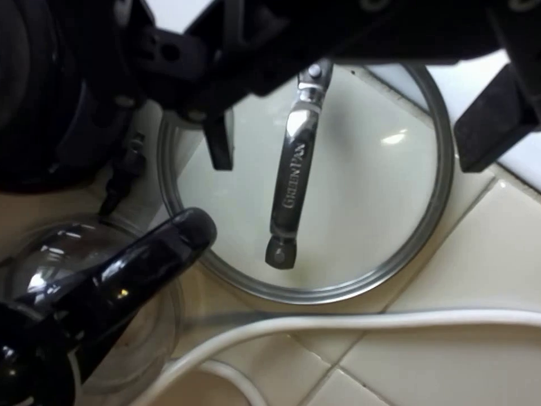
In this image, the depth of the spot at pixel (259, 376) is roughly 24.6 centimeters.
The photo places the spot at pixel (421, 197) at a depth of 23.1 centimeters.
From the lens, the spot at pixel (489, 347) is about 23.0 centimeters away.
From the lens, the spot at pixel (479, 334) is about 23.0 centimeters away.
Looking through the camera, the spot at pixel (474, 191) is about 22.6 centimeters away.
